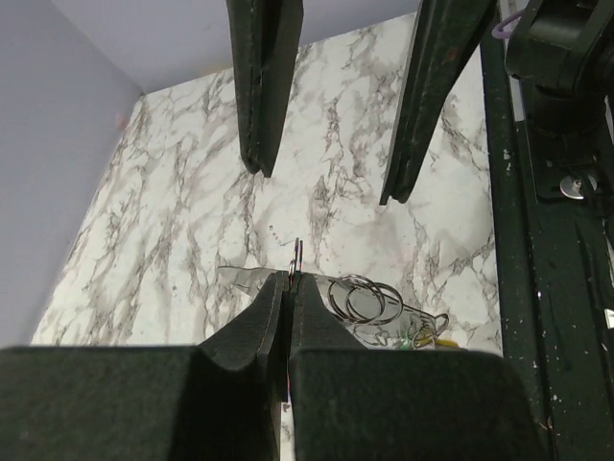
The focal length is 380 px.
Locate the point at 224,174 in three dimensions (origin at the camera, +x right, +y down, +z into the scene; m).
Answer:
(-0.138, -0.097, 0.602)

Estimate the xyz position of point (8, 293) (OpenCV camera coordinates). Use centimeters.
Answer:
(-49.5, 9.5, 60.9)

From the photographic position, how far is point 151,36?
73.7 cm

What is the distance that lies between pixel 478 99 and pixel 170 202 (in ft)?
1.60

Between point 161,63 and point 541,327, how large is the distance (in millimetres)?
829

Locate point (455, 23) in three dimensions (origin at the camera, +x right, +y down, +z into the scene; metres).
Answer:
(0.032, -0.047, 0.083)

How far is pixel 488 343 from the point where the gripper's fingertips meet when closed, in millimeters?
269

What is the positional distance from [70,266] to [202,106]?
38.1 cm

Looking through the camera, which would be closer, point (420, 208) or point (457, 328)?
point (457, 328)

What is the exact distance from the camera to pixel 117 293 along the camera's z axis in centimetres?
58.2

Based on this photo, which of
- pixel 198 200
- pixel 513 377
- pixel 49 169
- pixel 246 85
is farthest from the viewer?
pixel 49 169

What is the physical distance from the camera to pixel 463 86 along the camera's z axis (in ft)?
1.59

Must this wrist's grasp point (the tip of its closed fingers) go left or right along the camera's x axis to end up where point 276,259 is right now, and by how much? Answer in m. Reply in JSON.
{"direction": "left", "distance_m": 0.036}

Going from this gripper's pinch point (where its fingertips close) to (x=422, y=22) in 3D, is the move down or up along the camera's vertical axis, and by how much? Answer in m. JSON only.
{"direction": "up", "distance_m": 0.068}

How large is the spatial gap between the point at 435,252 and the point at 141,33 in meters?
0.71

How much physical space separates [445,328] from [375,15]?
528mm

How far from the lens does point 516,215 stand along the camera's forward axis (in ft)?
1.28

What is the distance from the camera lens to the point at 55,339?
59.5cm

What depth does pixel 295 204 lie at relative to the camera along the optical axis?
511 mm

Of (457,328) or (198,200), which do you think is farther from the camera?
(198,200)

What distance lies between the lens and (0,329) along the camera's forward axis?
0.59m

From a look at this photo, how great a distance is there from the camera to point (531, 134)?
0.41 meters

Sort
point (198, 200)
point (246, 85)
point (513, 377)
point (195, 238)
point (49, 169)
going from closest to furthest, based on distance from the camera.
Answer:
point (513, 377), point (246, 85), point (195, 238), point (198, 200), point (49, 169)

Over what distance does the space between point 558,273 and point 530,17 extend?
224 millimetres

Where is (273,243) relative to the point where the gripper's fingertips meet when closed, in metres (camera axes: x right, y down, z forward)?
(-0.041, -0.008, 0.348)

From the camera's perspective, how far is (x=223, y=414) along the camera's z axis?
2.04 inches

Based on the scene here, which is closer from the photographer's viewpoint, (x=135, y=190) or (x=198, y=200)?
(x=198, y=200)
